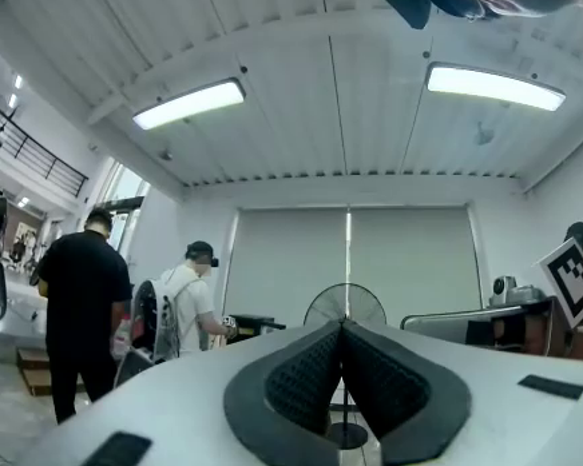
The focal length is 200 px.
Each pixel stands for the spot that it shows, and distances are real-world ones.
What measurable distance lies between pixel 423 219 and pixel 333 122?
1774mm

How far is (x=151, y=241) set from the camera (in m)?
3.609

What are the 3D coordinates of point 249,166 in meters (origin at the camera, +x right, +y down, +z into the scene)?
(-0.605, -0.919, 2.754)

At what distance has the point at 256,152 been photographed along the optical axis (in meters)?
2.451

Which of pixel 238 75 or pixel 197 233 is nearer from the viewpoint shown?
pixel 238 75

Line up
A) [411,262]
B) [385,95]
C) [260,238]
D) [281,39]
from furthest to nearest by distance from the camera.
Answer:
[260,238]
[411,262]
[385,95]
[281,39]

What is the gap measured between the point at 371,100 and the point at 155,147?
9.221 feet

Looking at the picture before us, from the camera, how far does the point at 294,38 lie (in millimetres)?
1051

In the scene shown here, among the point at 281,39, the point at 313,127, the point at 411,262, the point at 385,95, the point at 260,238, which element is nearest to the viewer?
the point at 281,39

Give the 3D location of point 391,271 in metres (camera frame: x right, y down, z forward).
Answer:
(1.238, 0.512, 2.312)

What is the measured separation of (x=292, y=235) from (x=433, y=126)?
2.262m

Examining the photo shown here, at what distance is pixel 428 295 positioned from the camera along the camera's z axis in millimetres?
2048

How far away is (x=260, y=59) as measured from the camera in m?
1.286

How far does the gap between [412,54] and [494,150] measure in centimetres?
166.1

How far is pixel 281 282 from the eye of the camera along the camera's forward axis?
273.9 centimetres

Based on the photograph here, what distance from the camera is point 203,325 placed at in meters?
1.319

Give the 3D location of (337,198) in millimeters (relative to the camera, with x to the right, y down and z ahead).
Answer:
(618, -475, 2651)

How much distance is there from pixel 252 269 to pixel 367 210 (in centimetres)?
185.3

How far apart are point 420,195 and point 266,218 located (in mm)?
2269

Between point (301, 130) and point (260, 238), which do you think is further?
point (260, 238)

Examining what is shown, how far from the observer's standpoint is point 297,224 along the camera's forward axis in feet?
9.648

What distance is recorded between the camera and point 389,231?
247.1 centimetres

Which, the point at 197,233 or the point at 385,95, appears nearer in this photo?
the point at 385,95
